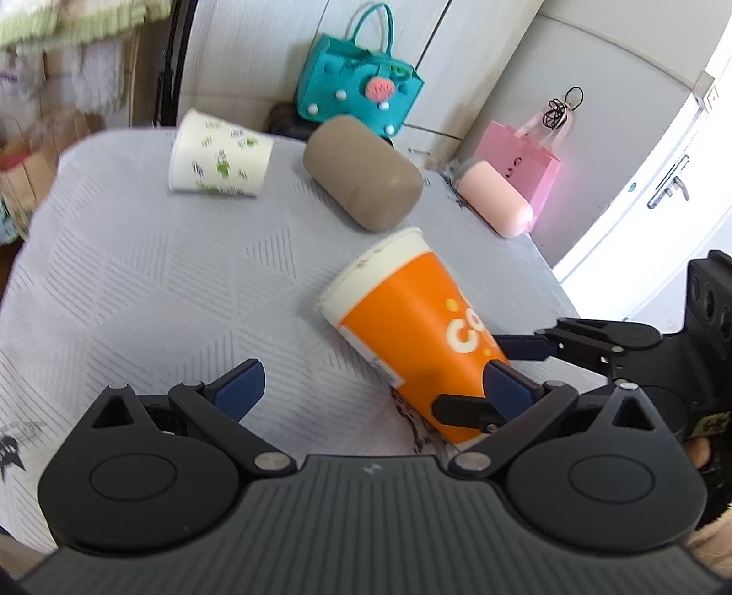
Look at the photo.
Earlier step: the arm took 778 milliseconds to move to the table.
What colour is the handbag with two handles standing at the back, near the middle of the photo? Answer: Teal
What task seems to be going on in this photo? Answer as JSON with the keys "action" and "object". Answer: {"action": "grasping", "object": "cup"}
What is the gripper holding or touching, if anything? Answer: The gripper appears to be holding an orange cup with a white band at one end.
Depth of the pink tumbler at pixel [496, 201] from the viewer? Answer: Approx. 0.420 m
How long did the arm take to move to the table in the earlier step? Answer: The arm took 778 milliseconds to move to the table.
